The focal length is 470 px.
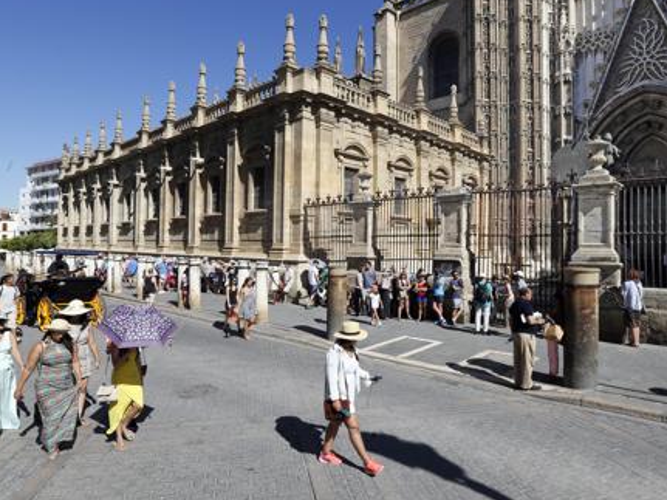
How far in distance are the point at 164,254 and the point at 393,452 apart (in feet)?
75.5

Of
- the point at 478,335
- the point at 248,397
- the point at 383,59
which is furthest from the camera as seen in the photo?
the point at 383,59

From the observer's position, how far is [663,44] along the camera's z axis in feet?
68.7

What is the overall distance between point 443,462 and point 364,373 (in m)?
1.12

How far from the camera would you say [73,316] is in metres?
5.38

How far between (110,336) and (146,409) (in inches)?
65.3

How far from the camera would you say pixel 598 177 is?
948 centimetres

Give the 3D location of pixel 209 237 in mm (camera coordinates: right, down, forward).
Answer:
(-5817, -591, 22737)

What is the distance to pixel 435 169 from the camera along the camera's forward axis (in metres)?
23.1

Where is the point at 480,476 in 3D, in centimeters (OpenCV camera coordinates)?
(128, 196, 396)

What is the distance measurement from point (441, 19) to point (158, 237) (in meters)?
21.7

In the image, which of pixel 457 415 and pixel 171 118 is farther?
pixel 171 118

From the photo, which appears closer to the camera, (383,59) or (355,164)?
(355,164)

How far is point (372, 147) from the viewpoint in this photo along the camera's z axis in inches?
778

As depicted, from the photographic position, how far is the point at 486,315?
10660 millimetres

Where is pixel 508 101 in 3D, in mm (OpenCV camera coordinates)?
(9623, -8152, 24998)

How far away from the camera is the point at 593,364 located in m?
6.45

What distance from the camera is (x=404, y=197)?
13.3m

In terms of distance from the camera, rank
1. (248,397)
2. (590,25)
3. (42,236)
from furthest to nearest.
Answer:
(42,236) > (590,25) > (248,397)

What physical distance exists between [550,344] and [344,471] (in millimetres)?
4378

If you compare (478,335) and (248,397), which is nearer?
(248,397)

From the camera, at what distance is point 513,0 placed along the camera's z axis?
962 inches

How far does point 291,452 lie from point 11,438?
3.05 metres
